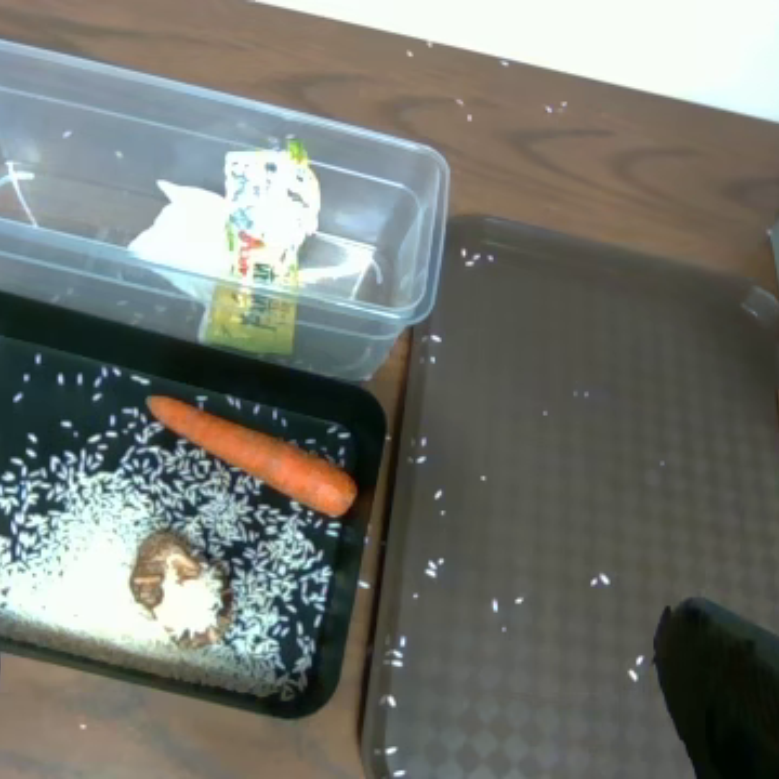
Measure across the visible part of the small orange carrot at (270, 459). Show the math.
True size ~ 13.7 cm
Endpoints: (148, 399), (353, 501)
Size in the image = sqrt((353 - 148)**2 + (501 - 399)**2) = 229 px
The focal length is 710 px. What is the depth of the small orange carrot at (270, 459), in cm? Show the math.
Distance from the camera = focal length * true size / size in the image = 710 * 13.7 / 229 = 42.5 cm
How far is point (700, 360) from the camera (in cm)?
51.5
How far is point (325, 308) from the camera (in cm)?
38.2
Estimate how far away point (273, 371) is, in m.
0.420
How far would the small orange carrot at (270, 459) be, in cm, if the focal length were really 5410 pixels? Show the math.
Distance from the camera = focal length * true size / size in the image = 5410 * 13.7 / 229 = 323.7 cm
